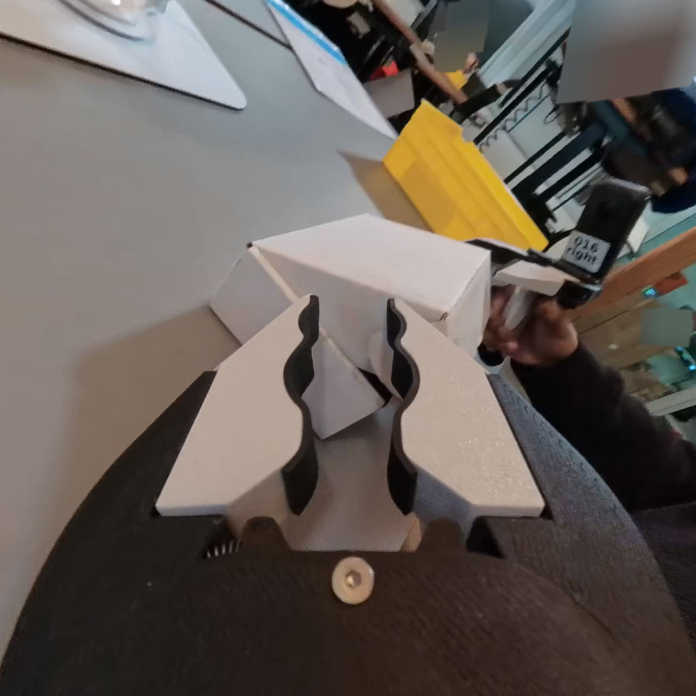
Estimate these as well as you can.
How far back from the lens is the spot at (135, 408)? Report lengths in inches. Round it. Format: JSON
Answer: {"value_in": 6}
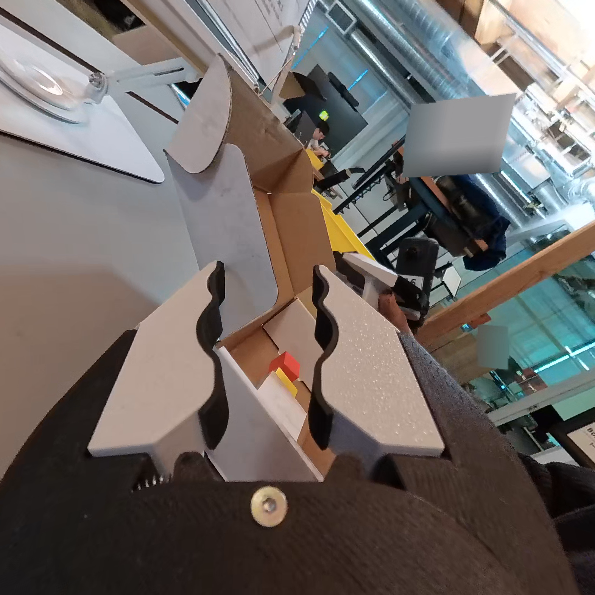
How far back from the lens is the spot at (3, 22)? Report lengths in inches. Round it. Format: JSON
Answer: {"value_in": 11}
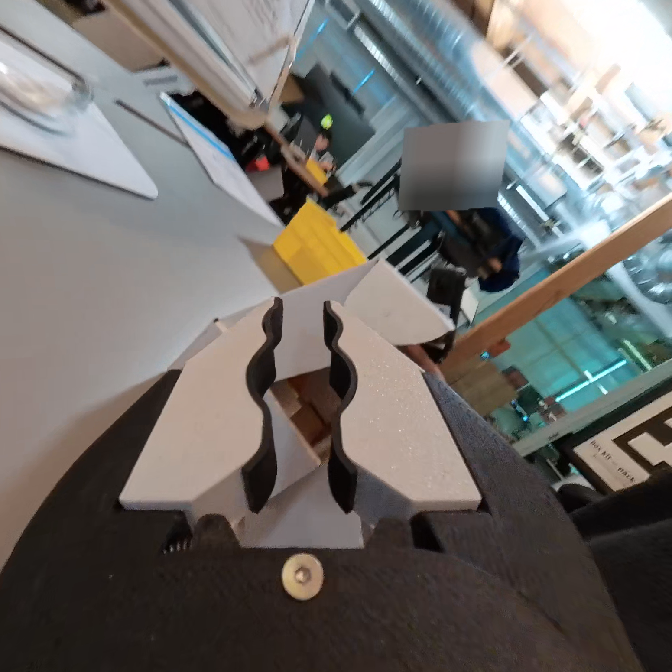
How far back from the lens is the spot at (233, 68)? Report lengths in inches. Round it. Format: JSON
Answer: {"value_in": 12}
